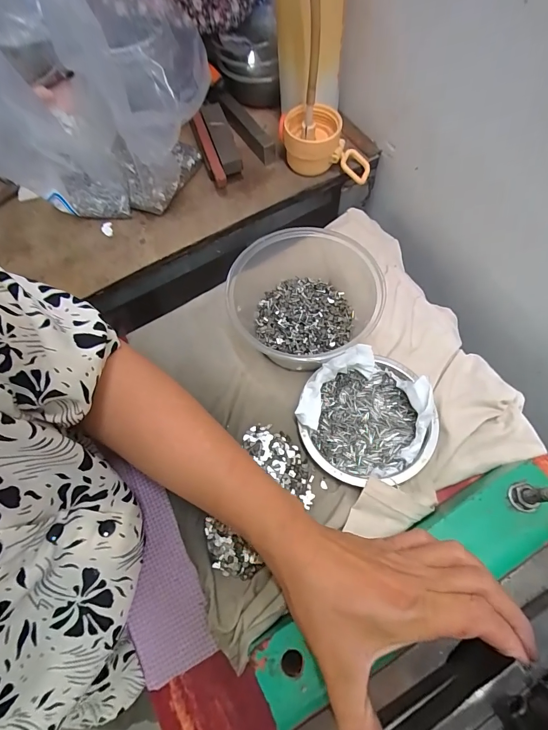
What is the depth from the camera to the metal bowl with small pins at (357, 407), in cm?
32.5
